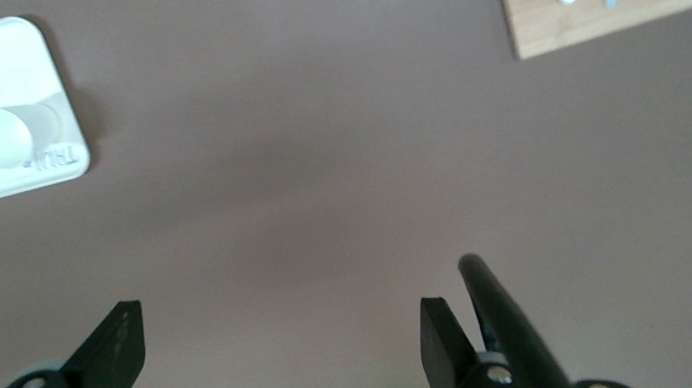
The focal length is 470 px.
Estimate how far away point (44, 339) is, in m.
0.718
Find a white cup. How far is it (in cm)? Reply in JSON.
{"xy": [5, 138], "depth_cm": 54.3}
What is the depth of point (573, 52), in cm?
57.1
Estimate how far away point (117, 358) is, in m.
0.129
